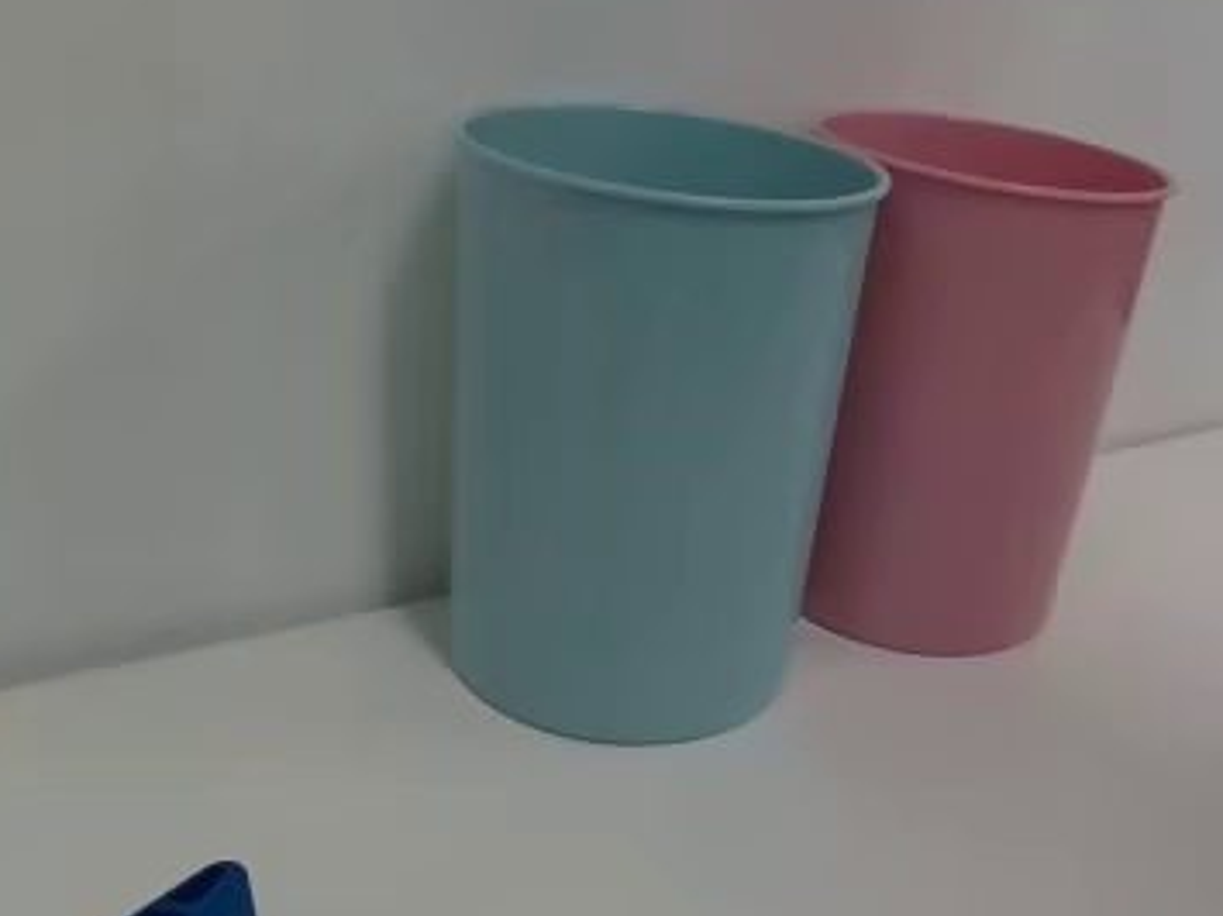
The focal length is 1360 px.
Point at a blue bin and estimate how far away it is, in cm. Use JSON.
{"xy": [652, 370], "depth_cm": 47.9}
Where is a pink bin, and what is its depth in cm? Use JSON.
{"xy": [997, 301], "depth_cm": 56.0}
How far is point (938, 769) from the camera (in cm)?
56.4
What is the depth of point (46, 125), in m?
0.457
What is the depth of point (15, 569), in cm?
51.5
